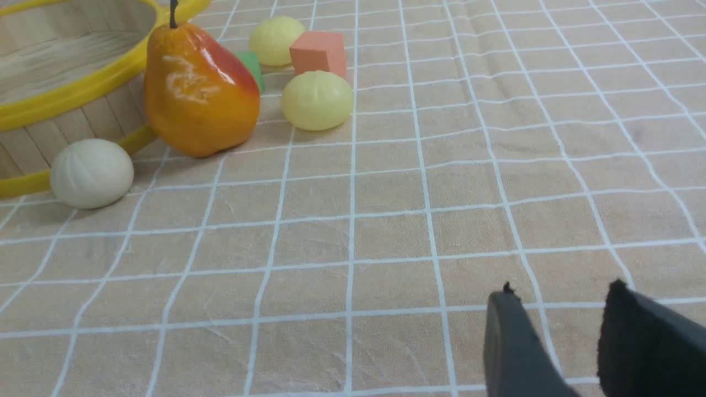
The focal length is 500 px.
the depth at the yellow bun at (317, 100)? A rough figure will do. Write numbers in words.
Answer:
thirty-seven centimetres
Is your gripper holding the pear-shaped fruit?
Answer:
No, the fruit is resting away from the gripper.
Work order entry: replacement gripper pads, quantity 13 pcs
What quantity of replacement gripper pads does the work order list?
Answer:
The work order lists 13 pcs.
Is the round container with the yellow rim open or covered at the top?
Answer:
It is open at the top.
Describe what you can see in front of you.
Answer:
A pear-shaped orange and yellow fruit, a few pale rounded objects and some pink and green blocks sit on a beige cloth with a white grid pattern. Part of a yellow-rimmed basket or bowl shows at the upper left. Dark gripper fingers reach in at the lower right.
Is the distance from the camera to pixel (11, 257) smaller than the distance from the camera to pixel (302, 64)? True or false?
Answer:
true
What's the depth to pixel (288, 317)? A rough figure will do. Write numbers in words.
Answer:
twenty-seven centimetres
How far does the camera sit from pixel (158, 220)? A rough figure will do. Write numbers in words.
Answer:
thirty-three centimetres
